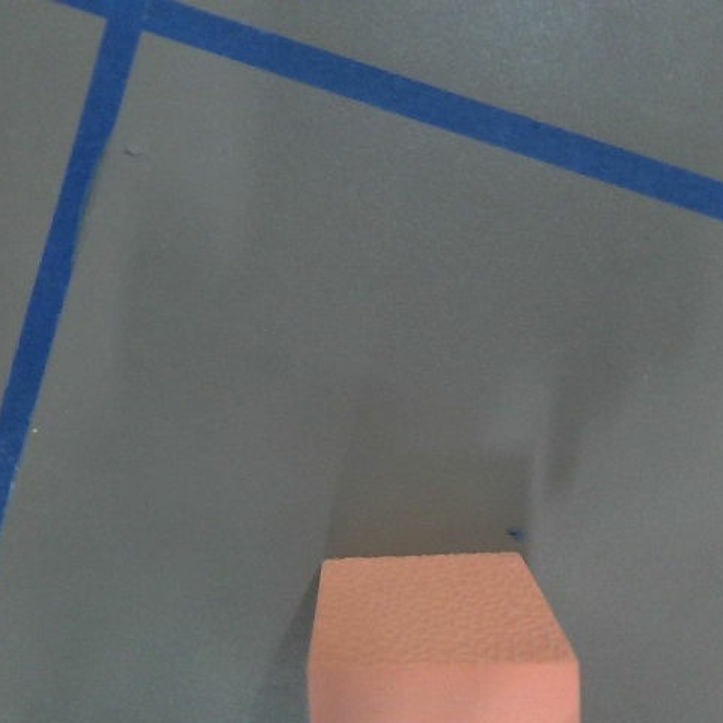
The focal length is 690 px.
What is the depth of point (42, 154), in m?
0.200
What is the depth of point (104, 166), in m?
0.200
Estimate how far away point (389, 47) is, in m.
0.194
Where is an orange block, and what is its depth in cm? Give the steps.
Position in the image: (433, 639)
Edges: (312, 637), (565, 637)
Apparent span = 565 − 312 = 253 px
Actual span ≈ 5.9 cm
Distance from the camera = focal length × actual span ÷ apparent span = 690 × 5.9 ÷ 253 = 16.1 cm
